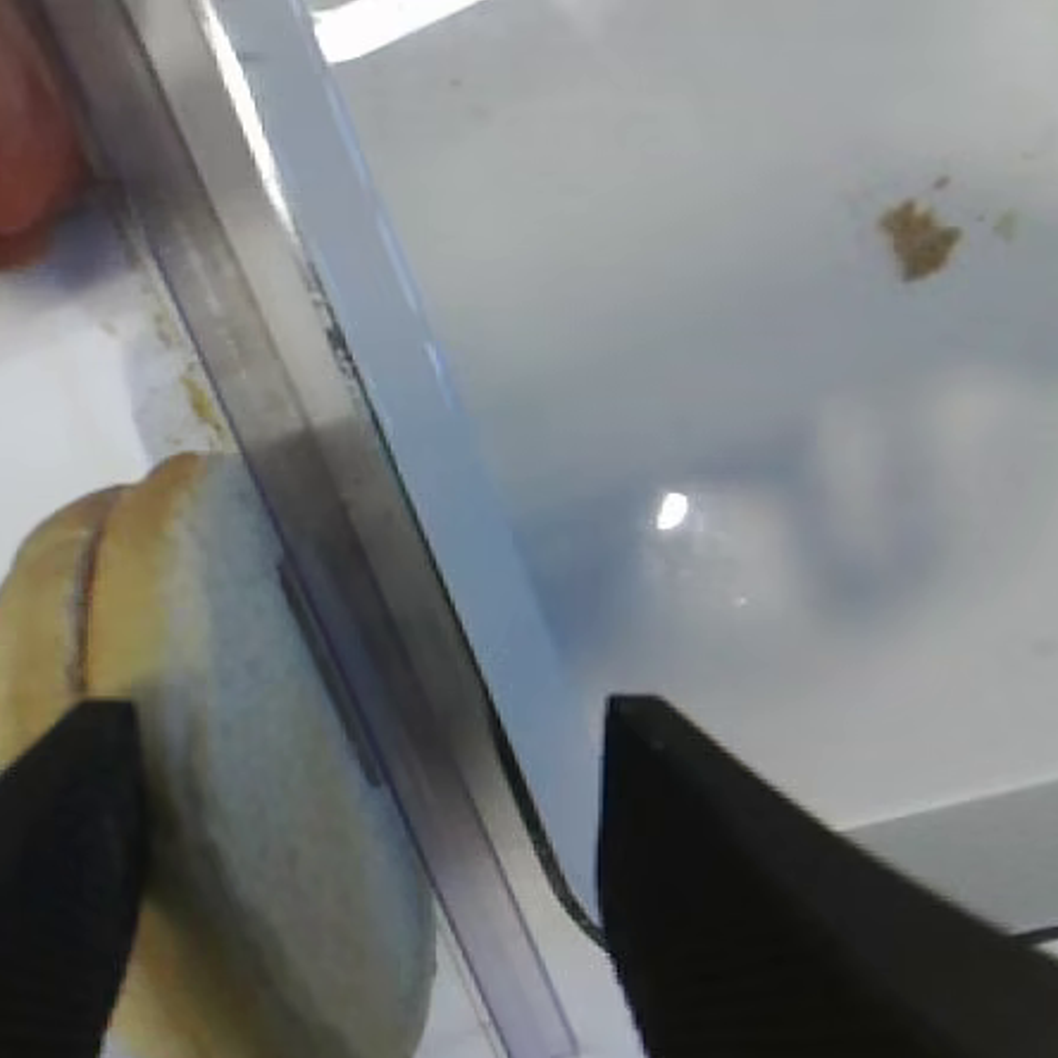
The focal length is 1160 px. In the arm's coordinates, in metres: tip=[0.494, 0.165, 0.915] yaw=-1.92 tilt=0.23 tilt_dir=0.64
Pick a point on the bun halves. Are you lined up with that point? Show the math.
Bun halves: at (229, 835)
Spot straight below the gripper: (456, 562)
Error right in the image: about -0.017 m
Error up in the image: about -0.011 m
Image right, in the arm's axes = (cos(yaw), sin(yaw)) = (cos(-1.92), sin(-1.92)) = (-0.342, -0.940)
Image up, in the arm's axes = (-sin(yaw), cos(yaw)) = (0.940, -0.342)
Move = error right * image right + error up * image up = -0.017 * (-0.342, -0.940) + (-0.011) * (0.940, -0.342) = (-0.005, 0.020) m
New position = tip + move = (0.494, 0.165) + (-0.005, 0.020) = (0.489, 0.185) m
Distance to move = sqrt((-0.005)^2 + 0.020^2) = 0.021 m
Lined up (within 0.02 m)? 0.021 >= 0.02, so no
